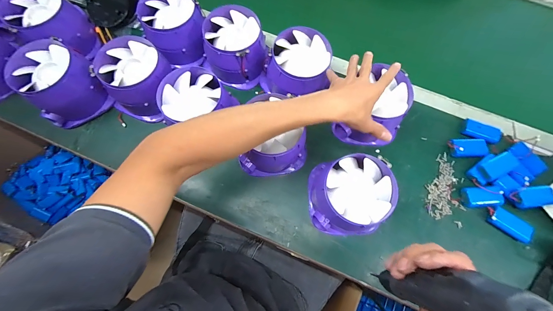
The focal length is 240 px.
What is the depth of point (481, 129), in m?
0.50
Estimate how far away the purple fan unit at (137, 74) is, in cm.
48.7
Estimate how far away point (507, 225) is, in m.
0.45
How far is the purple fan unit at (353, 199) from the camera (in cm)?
43.1
